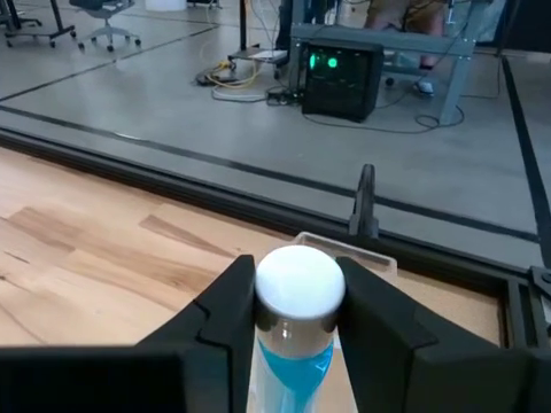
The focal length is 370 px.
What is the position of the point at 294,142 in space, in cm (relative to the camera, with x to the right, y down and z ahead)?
(12.0, -41.1, 242.4)

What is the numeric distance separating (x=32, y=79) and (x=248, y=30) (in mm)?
2376

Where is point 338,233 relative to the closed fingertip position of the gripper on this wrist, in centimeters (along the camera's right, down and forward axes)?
(4.6, 0.4, 20.7)

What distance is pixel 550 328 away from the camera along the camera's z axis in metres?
0.247

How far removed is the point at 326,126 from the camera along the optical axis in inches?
103.85

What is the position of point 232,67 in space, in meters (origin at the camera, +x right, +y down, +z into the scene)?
(-0.416, -1.342, 3.576)

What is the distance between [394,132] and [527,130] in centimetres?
93.6

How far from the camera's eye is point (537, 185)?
204.5cm

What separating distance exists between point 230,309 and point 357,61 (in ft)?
8.878

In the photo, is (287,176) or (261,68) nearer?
(287,176)

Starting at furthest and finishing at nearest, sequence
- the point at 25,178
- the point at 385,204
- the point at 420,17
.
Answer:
the point at 420,17, the point at 385,204, the point at 25,178

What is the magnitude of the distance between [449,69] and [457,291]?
3.289 metres

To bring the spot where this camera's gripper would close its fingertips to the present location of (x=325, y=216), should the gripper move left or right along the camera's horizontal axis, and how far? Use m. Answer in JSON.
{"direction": "right", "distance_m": 0.038}

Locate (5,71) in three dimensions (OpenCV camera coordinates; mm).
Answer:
(-2621, -1308, 3483)

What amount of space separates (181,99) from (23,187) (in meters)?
2.834

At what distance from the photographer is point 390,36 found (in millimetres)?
2499

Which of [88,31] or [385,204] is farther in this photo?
[88,31]

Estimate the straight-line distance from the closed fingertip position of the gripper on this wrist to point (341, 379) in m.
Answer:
0.146

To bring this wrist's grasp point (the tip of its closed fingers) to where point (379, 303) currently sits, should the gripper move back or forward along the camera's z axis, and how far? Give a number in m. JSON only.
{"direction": "back", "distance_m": 0.033}

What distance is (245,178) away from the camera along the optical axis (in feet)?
6.702

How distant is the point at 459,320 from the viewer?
0.264 meters

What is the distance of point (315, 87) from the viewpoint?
2.752 m

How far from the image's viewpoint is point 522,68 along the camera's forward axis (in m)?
3.857

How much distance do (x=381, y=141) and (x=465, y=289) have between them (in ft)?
7.505

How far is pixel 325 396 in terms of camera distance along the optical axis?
216 mm

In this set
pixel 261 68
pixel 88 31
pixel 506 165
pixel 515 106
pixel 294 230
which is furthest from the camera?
pixel 88 31

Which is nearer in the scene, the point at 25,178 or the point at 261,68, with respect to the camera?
the point at 25,178
